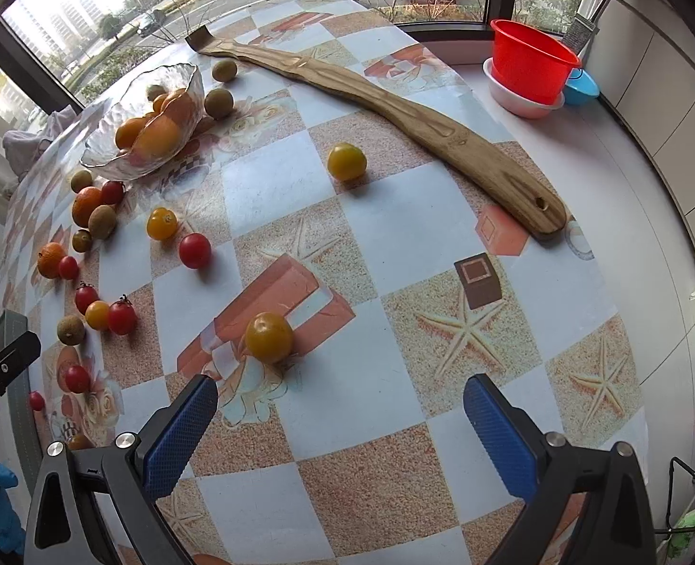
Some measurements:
**Please tell me the depth of the long wooden board near x=394, y=106 as seen from the camera.**
Measured from the camera, the long wooden board near x=394, y=106 is 16.3 cm away.

**The spot at x=182, y=109 or the spot at x=116, y=229: which one is nearer the camera?**
Between the spot at x=182, y=109 and the spot at x=116, y=229, the one more in the foreground is the spot at x=182, y=109.

**Need depth of the spot at x=360, y=185 from the camera.**
The spot at x=360, y=185 lies at roughly 16.1 cm from the camera.

**Calculate the distance from the spot at x=472, y=371 to the long wooden board near x=394, y=106.**
The distance of the spot at x=472, y=371 from the long wooden board near x=394, y=106 is about 16.2 cm.

**Find the depth of the spot at x=475, y=282.**
The spot at x=475, y=282 sits 13.6 cm from the camera.

**Estimate the camera's range to the spot at x=124, y=275.**
The distance from the camera to the spot at x=124, y=275 is 16.9 cm.

**What's the range from the camera to the spot at x=276, y=534?**
The camera's distance to the spot at x=276, y=534 comes out to 11.0 cm.

**camera to the spot at x=472, y=371 distance pls**
The depth of the spot at x=472, y=371 is 12.4 cm.

